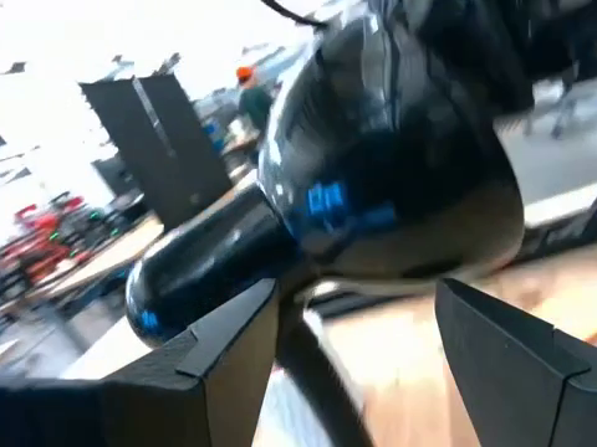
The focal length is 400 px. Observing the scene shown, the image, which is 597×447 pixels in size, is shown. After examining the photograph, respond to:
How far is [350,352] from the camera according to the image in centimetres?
59.0

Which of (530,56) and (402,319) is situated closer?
(530,56)

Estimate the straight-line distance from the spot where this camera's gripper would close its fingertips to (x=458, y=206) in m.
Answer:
0.037

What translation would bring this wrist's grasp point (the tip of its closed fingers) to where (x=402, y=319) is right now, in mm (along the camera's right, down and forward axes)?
(139, 125, 486)

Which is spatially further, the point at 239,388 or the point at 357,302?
the point at 357,302

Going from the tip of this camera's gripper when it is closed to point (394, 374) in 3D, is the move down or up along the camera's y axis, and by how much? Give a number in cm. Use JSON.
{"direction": "down", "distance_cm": 17.2}

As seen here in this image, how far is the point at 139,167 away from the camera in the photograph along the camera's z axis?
235.9 cm

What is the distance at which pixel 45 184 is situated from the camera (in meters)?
4.059

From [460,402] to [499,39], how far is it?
15.86 inches

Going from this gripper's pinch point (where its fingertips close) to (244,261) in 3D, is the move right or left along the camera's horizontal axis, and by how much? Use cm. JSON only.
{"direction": "left", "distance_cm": 3.7}

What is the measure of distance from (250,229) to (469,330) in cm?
8.7

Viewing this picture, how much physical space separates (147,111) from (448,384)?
2519 mm

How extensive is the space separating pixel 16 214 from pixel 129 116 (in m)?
2.237

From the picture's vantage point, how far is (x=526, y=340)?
6.7 cm

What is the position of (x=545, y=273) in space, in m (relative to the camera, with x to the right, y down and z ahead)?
(0.336, 0.069, 0.523)

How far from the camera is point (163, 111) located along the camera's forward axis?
105.58 inches

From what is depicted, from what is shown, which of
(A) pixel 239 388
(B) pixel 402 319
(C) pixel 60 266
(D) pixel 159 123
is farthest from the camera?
(C) pixel 60 266

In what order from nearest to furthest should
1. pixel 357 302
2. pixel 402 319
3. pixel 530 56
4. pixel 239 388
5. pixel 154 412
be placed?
pixel 154 412, pixel 239 388, pixel 530 56, pixel 402 319, pixel 357 302

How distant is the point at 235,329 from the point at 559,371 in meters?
0.054

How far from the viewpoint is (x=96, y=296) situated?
10.810ft

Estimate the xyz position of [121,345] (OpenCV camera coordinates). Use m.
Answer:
(-0.496, 0.344, 1.158)

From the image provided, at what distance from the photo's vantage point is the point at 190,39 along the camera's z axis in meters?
4.919

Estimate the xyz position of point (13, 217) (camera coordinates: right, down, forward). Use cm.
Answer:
(-260.7, -5.1, 384.1)

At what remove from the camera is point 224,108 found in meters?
5.063

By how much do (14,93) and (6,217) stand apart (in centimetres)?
118.9

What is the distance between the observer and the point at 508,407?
2.78 inches
